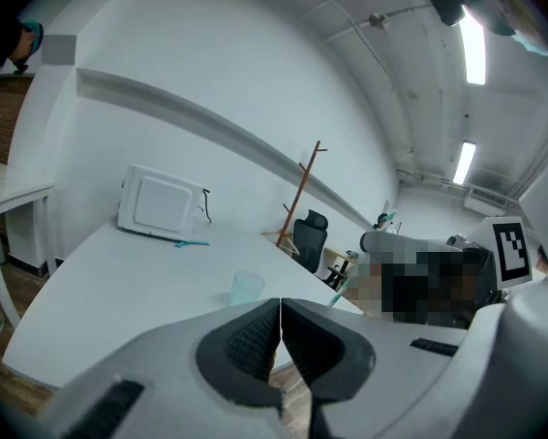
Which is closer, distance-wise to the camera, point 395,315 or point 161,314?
point 395,315

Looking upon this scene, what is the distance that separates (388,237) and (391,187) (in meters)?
4.004

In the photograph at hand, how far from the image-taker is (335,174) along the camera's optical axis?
1.671 metres

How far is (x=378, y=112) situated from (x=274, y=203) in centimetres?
233.5

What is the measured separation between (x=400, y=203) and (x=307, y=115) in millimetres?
3840

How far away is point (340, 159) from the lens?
5.437 feet

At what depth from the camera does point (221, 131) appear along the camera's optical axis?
1.048 m

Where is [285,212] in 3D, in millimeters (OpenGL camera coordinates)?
(121, 75, -1591)

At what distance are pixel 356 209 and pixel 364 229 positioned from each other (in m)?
0.897

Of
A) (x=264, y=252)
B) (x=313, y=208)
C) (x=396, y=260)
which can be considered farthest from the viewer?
(x=313, y=208)

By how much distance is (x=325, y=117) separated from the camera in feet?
4.504

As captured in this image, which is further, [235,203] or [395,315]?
[235,203]

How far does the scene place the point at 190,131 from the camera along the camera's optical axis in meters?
0.929

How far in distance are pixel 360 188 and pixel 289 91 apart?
171.5 cm

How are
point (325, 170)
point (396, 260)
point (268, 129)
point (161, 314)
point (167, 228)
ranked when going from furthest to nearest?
point (325, 170) > point (268, 129) > point (167, 228) > point (161, 314) > point (396, 260)

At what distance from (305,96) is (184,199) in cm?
144.6

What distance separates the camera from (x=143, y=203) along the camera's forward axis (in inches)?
17.14

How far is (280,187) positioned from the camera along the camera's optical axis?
147.8 centimetres

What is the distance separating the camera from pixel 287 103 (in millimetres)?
1106

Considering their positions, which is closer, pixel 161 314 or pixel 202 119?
pixel 161 314

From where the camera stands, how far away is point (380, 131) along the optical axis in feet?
6.767

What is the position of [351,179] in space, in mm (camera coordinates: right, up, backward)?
(1098, 574, -1892)

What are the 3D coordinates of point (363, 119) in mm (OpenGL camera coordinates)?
(1307, 1501, -1736)
